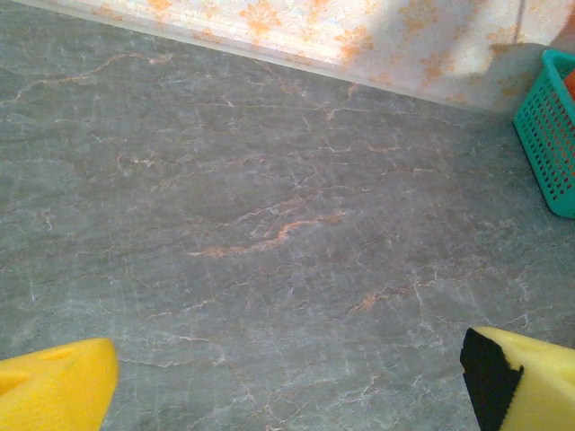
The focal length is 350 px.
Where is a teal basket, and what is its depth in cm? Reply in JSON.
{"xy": [544, 120], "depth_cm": 51.3}
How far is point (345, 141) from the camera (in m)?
0.470
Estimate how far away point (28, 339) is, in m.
0.275
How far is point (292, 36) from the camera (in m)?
0.521
